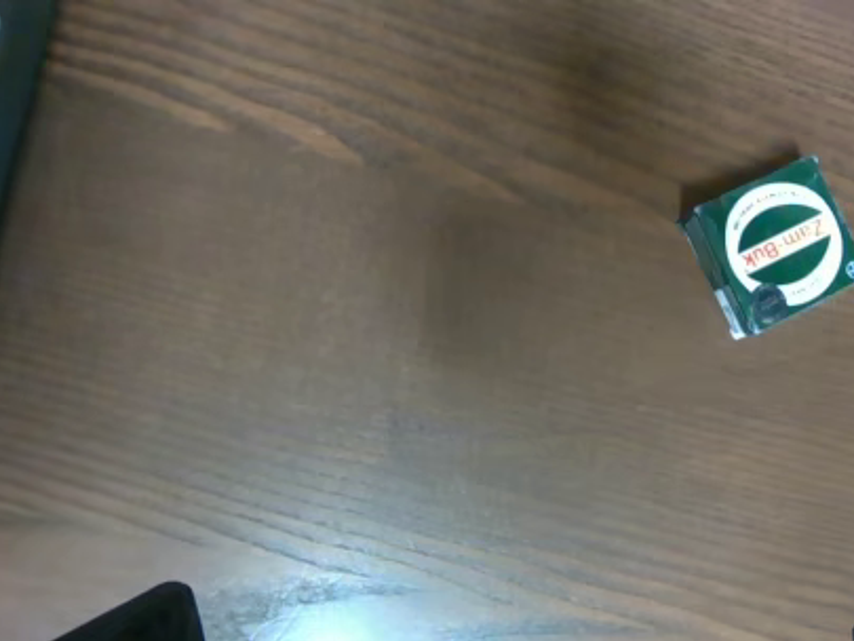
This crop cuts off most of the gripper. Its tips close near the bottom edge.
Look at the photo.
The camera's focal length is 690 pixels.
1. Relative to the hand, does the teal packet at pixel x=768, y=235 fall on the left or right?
Right
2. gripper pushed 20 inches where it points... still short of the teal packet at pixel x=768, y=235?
No
